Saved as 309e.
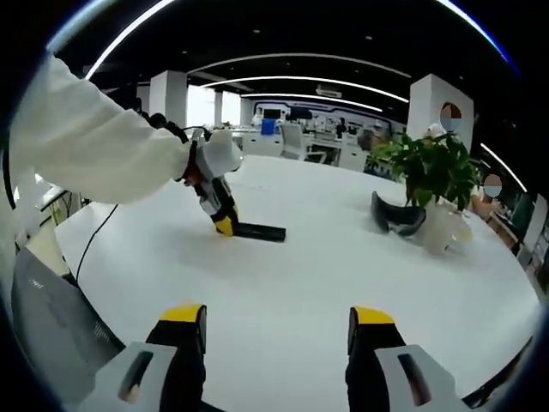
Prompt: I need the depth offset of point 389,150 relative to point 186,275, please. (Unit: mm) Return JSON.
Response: {"estimate_mm": 199}

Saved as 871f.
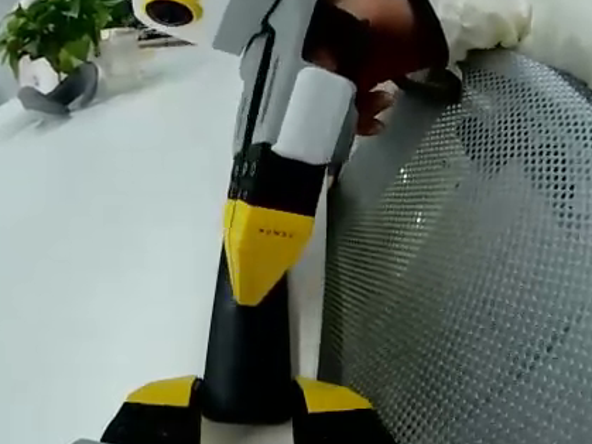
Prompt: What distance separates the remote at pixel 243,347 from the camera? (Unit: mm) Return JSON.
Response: {"estimate_mm": 110}

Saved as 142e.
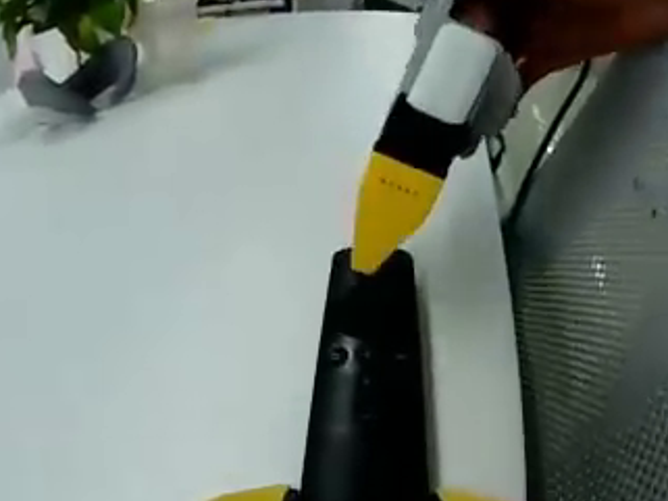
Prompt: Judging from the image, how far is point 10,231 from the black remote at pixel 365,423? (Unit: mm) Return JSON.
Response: {"estimate_mm": 300}

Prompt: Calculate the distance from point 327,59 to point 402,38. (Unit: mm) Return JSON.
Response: {"estimate_mm": 253}

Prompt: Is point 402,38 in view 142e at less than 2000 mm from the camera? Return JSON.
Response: {"estimate": true}

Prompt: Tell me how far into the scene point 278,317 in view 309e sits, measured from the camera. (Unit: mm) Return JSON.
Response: {"estimate_mm": 221}

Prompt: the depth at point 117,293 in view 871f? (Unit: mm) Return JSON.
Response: {"estimate_mm": 149}

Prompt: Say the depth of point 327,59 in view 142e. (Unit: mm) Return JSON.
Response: {"estimate_mm": 612}

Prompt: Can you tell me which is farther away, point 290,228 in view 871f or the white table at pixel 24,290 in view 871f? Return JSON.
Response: {"estimate": "white table at pixel 24,290 in view 871f"}

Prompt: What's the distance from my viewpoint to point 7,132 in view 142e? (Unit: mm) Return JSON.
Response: {"estimate_mm": 497}

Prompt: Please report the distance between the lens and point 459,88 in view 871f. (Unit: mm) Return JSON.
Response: {"estimate_mm": 140}

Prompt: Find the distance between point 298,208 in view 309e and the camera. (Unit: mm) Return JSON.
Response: {"estimate_mm": 503}

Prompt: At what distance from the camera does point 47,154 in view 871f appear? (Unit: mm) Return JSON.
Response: {"estimate_mm": 280}

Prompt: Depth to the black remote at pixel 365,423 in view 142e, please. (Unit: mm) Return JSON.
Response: {"estimate_mm": 118}

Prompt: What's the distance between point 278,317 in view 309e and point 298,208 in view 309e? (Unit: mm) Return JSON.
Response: {"estimate_mm": 333}

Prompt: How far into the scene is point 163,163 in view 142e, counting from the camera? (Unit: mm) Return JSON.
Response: {"estimate_mm": 333}

